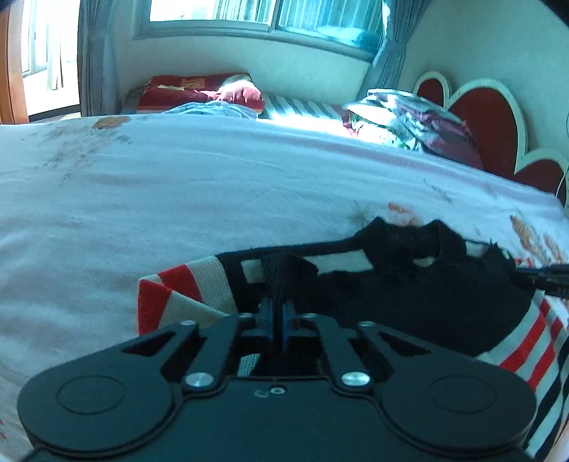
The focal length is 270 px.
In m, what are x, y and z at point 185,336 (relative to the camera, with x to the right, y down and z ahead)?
(-0.032, 0.032, 0.082)

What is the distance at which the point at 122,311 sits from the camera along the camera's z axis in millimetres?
153

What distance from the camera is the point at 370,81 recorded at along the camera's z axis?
5.165 ft

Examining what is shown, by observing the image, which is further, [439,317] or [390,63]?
[390,63]

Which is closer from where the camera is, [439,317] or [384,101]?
[439,317]

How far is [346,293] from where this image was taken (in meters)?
0.187

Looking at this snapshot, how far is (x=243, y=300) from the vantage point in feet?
0.568

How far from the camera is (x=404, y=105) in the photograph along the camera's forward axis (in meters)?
1.029

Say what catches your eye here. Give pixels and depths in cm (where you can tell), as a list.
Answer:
- red-and-cream striped sleeve (170,287)
- flowered bedspread (177,184): 25.3 cm
- small knitted sweater (409,294): 20.4 cm

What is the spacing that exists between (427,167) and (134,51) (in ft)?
5.790

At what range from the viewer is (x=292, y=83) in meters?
1.577

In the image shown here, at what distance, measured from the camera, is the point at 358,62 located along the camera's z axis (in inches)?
60.08

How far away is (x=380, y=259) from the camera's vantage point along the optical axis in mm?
230

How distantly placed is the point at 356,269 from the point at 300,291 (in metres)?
0.073

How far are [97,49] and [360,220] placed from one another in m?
1.755

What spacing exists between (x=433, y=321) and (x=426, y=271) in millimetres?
68

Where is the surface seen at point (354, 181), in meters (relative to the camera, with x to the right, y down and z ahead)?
(0.099, -0.078, 0.329)

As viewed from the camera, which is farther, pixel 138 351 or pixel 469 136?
pixel 469 136
